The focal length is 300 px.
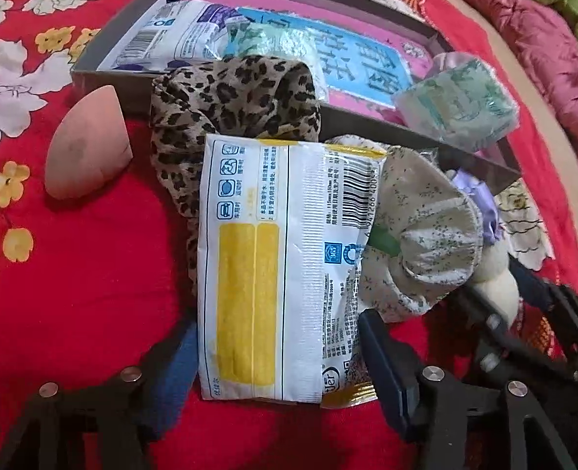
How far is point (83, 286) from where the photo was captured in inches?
4.14

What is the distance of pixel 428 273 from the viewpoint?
0.404ft

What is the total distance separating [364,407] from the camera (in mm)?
120

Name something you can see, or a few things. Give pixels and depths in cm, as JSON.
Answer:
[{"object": "floral cloth pouch", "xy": [427, 233], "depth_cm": 11.7}, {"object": "leopard-print cloth", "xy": [232, 105], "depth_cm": 11.6}, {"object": "pinkish sponge", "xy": [88, 149], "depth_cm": 9.9}, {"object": "dark box", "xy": [388, 131], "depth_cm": 14.5}]

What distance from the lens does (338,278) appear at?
10.9cm

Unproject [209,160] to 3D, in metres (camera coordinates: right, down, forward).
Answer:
(-0.030, -0.028, 0.108)

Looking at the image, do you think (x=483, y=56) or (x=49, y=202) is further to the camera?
(x=483, y=56)

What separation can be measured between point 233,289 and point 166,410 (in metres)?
0.048

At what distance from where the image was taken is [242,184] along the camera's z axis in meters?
0.108

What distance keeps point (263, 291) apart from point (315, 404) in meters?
0.059

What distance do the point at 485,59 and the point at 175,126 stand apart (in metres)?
0.518

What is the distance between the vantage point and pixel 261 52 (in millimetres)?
144

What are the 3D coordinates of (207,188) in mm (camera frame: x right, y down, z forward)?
(-30, -17, 108)

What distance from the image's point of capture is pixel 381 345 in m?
0.091

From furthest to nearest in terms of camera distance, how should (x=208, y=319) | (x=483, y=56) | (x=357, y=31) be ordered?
(x=483, y=56)
(x=357, y=31)
(x=208, y=319)

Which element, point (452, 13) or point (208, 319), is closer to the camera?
point (208, 319)

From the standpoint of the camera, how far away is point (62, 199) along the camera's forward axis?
0.350ft

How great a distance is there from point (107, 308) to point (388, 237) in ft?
0.402
